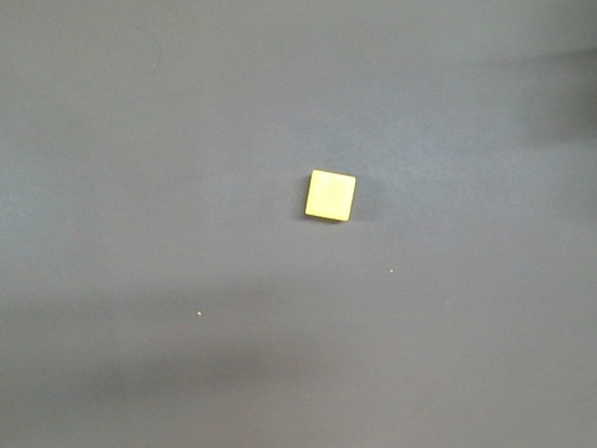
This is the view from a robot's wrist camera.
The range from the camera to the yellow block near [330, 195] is 54.3 centimeters.
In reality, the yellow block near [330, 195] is 5.3 centimeters wide.
